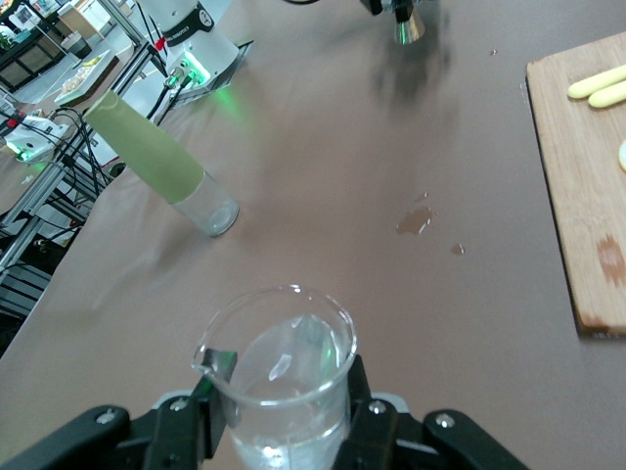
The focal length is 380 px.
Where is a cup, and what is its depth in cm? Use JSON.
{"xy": [288, 337], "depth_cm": 17.3}
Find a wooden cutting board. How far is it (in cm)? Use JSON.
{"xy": [581, 137], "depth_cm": 35.5}
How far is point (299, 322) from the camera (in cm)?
18.0
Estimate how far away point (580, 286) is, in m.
0.29
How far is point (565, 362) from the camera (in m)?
0.28
